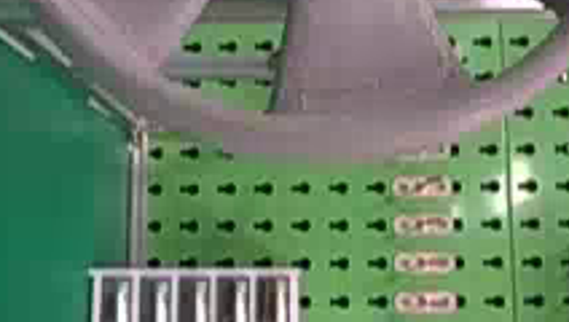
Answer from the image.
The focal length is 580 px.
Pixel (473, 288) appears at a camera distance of 74 cm.
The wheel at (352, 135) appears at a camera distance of 22 cm.
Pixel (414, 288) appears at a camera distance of 74 cm.
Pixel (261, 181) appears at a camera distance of 78 cm.
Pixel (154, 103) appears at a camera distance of 22 cm.
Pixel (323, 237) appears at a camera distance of 76 cm.
